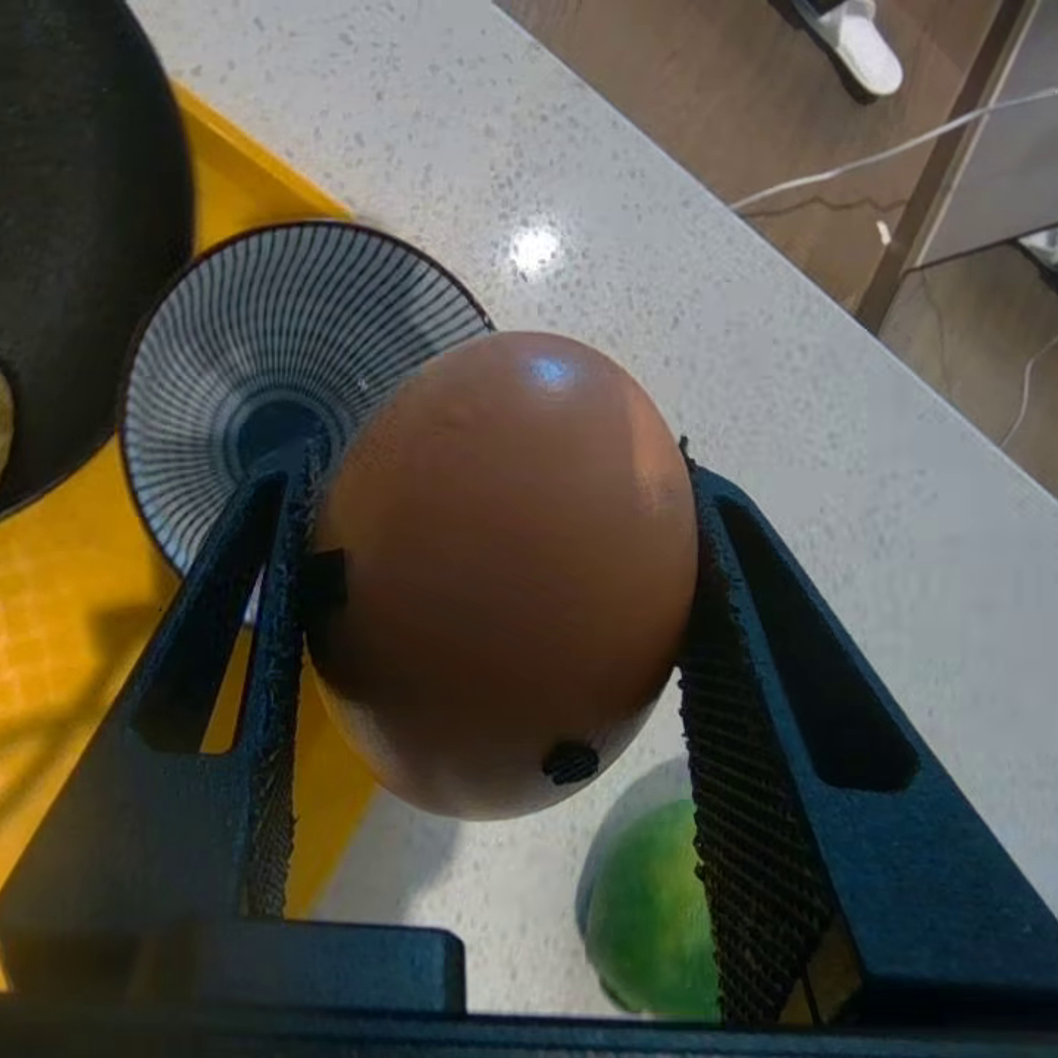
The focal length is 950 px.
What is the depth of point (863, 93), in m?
1.456
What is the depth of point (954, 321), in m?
1.484
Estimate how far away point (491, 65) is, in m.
0.331
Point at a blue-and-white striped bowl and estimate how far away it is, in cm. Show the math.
Location: (296, 325)
Edges: (127, 470), (408, 245)
Span in the image = √((408 − 127)² + (470 − 245)²) = 360 px
Physical span ≈ 9.7 cm
Depth = focal length × physical span ÷ span in the image = 950 × 9.7 ÷ 360 = 25.6 cm
